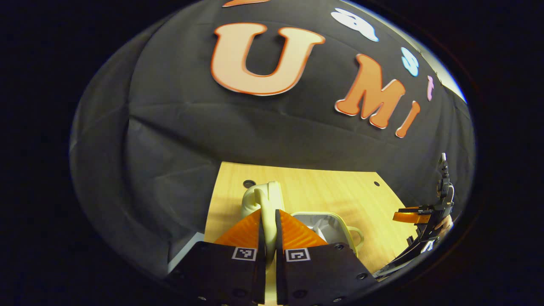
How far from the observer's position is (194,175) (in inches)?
23.80

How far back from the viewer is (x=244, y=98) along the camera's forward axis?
409 millimetres

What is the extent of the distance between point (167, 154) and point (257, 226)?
0.610 metres

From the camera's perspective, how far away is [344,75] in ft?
1.026

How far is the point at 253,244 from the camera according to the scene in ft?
0.245

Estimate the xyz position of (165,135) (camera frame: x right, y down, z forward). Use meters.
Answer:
(-0.454, -0.098, 0.444)

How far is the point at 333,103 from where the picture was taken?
16.05 inches

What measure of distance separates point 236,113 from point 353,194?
0.727m

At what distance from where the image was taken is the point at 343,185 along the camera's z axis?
2.215ft

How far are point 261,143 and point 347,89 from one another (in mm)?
409

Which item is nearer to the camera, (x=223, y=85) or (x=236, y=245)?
(x=236, y=245)

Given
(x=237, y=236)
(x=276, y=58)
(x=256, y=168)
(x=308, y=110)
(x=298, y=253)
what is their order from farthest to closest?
(x=256, y=168) > (x=308, y=110) > (x=276, y=58) > (x=237, y=236) > (x=298, y=253)

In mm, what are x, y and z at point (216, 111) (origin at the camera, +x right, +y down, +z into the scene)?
(-195, -179, 428)

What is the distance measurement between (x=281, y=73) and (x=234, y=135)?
316 mm

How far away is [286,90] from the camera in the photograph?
39.1 centimetres

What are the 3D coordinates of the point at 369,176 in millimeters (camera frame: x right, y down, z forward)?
(713, 168, 803)

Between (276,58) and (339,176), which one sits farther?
(339,176)

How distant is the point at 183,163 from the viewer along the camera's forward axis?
21.74 inches

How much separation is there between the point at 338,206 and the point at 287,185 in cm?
26.8

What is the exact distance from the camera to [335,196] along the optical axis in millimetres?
588

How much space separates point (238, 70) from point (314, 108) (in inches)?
11.37

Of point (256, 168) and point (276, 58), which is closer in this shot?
point (276, 58)

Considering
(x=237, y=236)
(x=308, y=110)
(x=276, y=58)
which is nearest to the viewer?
(x=237, y=236)
